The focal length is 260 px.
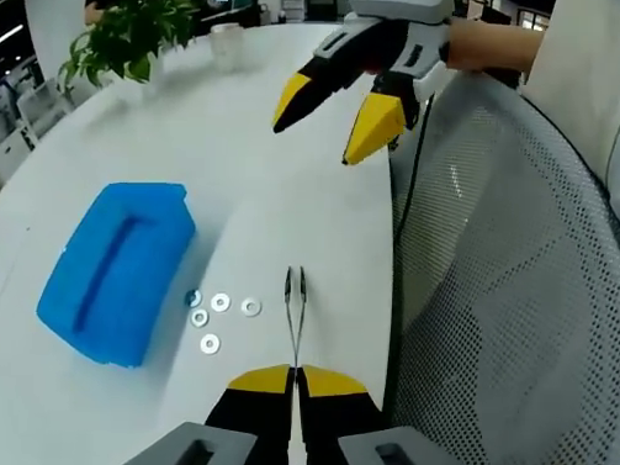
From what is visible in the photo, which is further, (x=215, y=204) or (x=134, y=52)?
(x=134, y=52)

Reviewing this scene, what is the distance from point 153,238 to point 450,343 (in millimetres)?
311

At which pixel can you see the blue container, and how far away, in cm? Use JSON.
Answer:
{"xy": [117, 269], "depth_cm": 21.5}

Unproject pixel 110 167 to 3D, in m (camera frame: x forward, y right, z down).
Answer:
(0.335, -0.337, -0.114)

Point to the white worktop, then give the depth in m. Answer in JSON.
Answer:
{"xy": [297, 201], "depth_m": 0.269}

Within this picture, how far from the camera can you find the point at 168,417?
0.458ft

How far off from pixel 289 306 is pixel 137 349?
0.434 ft

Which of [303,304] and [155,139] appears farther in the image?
[155,139]

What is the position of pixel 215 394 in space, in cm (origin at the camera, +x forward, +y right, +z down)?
(15.6, -6.9, 11.9)

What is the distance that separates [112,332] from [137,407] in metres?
0.074

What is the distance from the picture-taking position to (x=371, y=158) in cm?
31.4

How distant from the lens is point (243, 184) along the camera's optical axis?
287mm

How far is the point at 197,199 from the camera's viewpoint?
276 millimetres

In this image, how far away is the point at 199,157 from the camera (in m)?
0.326

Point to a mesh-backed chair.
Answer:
(505,289)

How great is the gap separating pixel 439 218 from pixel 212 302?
0.231 meters

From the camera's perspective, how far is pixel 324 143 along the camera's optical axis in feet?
1.094

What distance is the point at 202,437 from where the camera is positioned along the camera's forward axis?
4.7 centimetres

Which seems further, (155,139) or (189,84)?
(189,84)

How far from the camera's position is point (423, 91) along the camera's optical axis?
0.433 ft
